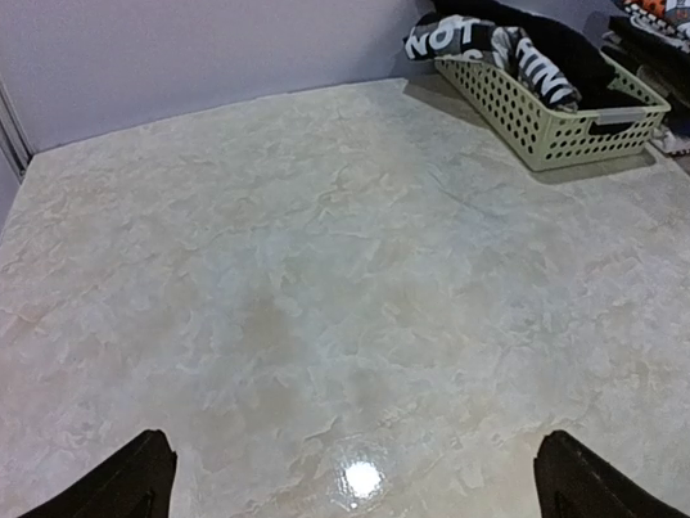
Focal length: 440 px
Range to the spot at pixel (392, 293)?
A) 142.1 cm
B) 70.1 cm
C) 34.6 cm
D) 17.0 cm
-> C
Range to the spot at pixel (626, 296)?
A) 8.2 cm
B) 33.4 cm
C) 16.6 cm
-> B
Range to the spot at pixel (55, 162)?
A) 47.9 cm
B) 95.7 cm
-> A
